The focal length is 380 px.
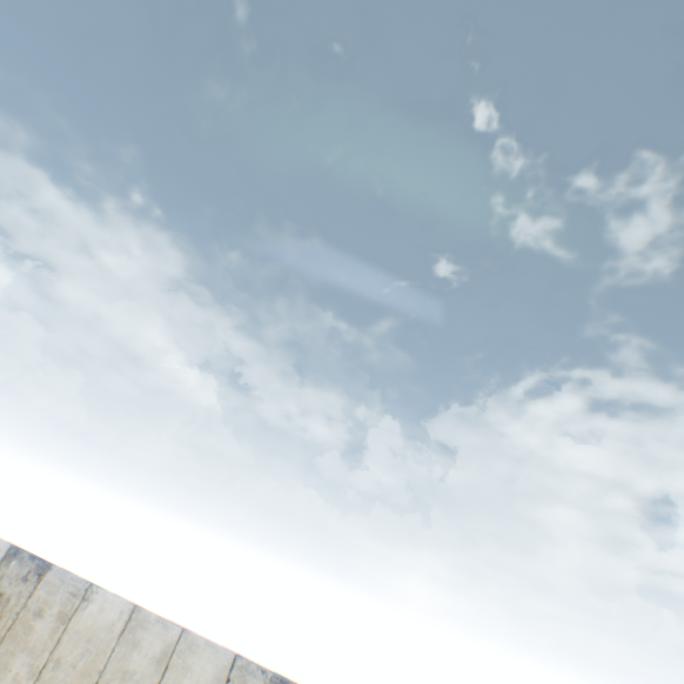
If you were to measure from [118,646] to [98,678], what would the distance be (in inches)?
21.2

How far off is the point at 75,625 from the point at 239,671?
367cm

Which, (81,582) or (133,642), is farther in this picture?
(81,582)

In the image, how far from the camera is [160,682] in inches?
271

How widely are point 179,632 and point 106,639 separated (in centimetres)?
152

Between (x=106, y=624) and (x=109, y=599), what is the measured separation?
0.43m

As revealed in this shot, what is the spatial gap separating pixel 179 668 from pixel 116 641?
4.82ft

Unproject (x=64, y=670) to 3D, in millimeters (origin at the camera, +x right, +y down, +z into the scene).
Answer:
(-5473, 6449, 7138)

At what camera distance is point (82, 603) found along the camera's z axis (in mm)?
7777

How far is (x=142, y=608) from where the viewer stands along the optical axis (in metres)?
7.61

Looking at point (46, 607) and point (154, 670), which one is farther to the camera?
point (46, 607)

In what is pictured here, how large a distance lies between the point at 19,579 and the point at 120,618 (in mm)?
2778

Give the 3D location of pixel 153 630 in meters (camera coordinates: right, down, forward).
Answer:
(-3.81, 5.80, 7.36)

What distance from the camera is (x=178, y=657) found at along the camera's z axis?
7.07 m

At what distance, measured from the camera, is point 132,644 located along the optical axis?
7.26m

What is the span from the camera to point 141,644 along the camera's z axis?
725 centimetres

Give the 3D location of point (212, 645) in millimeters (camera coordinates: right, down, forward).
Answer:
(-2537, 5887, 7117)

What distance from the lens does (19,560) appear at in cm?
843

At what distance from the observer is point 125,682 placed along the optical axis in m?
6.93

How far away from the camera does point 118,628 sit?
745 cm
